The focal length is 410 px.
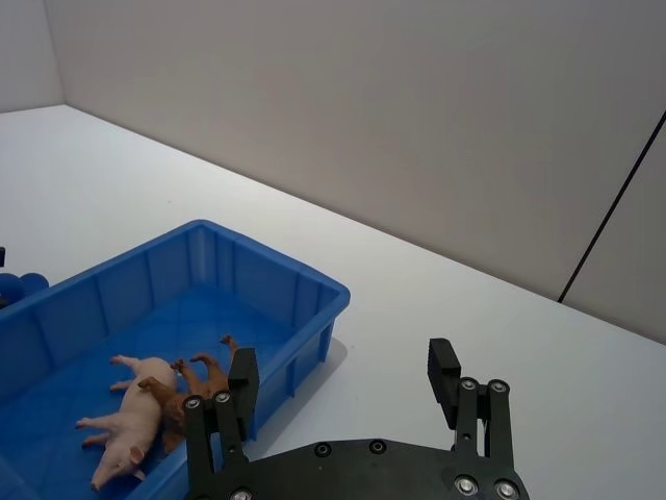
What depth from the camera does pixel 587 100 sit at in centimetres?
40.3

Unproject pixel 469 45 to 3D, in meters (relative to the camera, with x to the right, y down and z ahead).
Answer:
(0.149, -0.220, 0.435)

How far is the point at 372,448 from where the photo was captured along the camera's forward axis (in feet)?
0.372

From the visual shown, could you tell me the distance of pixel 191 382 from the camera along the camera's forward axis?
0.982 ft

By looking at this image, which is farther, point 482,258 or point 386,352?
point 482,258

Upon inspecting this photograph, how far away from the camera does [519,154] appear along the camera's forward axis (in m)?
0.455

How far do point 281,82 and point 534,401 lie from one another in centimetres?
49.0

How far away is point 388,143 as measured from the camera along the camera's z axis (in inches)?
20.78

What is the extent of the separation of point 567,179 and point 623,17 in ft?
0.502

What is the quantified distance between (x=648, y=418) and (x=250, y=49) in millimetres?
622

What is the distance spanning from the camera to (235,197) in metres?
0.605

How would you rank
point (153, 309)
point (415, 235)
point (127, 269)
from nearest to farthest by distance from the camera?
point (127, 269) → point (153, 309) → point (415, 235)

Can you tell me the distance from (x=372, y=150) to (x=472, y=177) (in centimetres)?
13.5

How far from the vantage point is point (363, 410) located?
33.2 centimetres

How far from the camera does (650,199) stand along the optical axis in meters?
0.410

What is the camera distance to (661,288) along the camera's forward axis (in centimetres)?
43.7

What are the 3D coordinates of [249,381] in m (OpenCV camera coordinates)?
(-0.032, 0.051, 0.158)

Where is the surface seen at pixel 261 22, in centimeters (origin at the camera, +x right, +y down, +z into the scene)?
(-9.3, -30.5, 54.5)

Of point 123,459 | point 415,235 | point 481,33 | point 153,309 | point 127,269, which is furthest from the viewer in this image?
point 415,235

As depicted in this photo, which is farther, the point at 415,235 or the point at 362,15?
the point at 415,235

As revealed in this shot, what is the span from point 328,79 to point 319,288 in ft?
1.021

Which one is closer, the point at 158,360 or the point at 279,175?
the point at 158,360

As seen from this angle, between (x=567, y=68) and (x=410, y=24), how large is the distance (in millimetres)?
171
